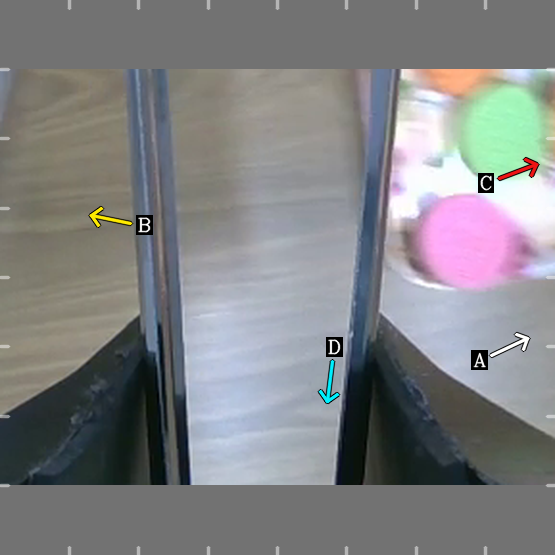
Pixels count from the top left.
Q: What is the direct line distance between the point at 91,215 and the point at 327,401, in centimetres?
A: 13.9
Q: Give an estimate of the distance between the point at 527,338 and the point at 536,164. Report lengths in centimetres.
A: 8.6
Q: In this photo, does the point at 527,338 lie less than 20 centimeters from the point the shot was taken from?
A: No
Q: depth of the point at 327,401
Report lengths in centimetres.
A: 35.9
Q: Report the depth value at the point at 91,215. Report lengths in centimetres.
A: 32.8
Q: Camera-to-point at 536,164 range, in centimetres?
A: 34.9
